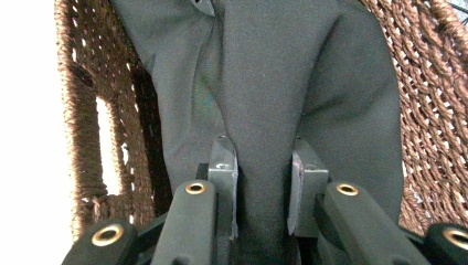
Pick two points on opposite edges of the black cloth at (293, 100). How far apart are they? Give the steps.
Real span ≈ 12.1 cm
Edges: (163, 142), (393, 69)
Span in the image = sqrt((393 - 163)^2 + (142 - 69)^2) = 241 px
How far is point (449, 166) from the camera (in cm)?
18.9
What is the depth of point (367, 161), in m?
0.103
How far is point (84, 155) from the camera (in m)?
0.142
